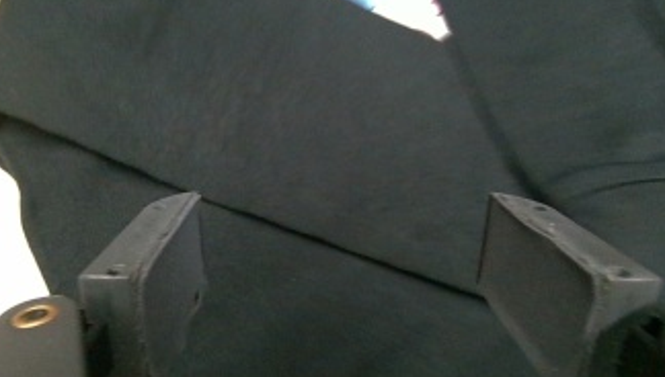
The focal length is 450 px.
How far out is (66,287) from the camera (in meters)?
0.127

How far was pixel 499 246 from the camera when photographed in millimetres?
98

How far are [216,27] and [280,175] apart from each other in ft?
0.250

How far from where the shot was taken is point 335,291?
0.139m

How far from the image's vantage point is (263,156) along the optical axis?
158mm

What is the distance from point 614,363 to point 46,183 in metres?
0.157

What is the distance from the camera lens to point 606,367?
0.235 feet

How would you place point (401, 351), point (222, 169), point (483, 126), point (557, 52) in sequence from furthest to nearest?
point (557, 52) > point (483, 126) > point (222, 169) > point (401, 351)

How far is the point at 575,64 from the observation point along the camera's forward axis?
0.202 metres

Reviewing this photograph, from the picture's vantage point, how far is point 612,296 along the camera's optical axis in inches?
2.69

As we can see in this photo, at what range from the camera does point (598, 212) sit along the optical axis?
156 millimetres

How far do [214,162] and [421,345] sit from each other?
3.56 inches

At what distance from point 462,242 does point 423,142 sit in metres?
0.042

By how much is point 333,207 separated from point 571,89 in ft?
0.385

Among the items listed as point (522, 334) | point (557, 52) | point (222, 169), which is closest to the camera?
point (522, 334)

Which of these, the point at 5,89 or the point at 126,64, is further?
the point at 126,64

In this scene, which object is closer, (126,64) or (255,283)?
(255,283)

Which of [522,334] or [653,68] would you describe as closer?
[522,334]

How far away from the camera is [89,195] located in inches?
5.58

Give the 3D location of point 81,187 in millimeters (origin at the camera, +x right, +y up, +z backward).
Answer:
(-83, 0, -142)

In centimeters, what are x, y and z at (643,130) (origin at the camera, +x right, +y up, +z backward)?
(12.2, 2.3, -18.4)

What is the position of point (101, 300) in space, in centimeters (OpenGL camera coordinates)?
(-3.5, -1.7, -6.5)

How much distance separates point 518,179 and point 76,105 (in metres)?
0.160
